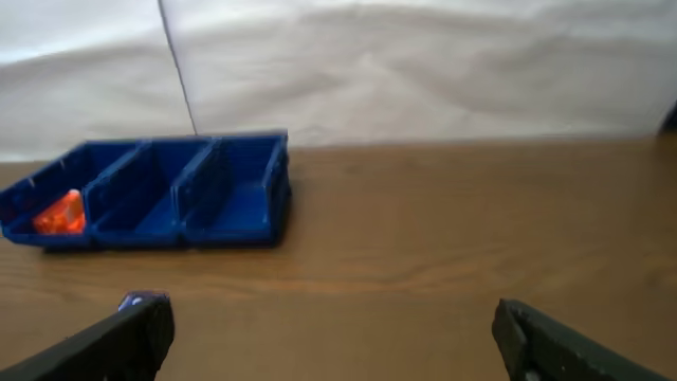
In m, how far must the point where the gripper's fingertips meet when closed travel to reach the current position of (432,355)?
0.20

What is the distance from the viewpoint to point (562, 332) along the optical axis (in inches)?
2.96

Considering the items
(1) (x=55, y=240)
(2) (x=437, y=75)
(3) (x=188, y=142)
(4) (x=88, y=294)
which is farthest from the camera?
(2) (x=437, y=75)

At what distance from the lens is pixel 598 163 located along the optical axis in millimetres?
497

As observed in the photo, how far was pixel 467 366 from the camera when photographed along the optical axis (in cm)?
25.2

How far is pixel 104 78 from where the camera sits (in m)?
0.56

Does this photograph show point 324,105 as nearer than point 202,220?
No

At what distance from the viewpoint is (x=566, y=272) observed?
0.33 metres

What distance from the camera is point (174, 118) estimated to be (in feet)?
1.93

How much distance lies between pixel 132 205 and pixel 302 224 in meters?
0.21

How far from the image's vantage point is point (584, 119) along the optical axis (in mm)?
559

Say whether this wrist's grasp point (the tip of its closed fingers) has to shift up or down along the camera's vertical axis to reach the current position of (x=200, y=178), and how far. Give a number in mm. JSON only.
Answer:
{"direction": "up", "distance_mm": 49}

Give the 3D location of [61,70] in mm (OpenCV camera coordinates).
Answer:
(-448, -202, 561)

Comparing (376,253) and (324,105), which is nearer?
(376,253)

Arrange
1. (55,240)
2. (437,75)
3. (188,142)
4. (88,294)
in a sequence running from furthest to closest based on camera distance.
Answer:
(437,75), (188,142), (55,240), (88,294)

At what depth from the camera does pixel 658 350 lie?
0.831ft

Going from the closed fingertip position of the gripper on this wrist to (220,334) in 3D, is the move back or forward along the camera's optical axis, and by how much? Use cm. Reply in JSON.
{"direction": "forward", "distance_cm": 19.2}

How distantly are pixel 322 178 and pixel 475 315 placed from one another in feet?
0.96

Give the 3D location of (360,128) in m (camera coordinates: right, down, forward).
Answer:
(0.040, -0.110, 0.584)

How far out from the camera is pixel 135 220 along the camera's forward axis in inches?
16.98

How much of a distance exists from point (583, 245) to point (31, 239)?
1.947 ft

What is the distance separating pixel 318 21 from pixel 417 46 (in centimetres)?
14.9

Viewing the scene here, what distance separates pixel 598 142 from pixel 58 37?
2.850ft

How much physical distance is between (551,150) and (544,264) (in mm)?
278

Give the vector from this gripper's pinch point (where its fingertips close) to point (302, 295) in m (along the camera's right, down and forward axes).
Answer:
(-0.033, 0.064, 0.223)

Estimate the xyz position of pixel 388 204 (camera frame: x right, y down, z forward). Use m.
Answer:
(0.067, 0.014, 0.444)

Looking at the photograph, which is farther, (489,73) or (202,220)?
(489,73)
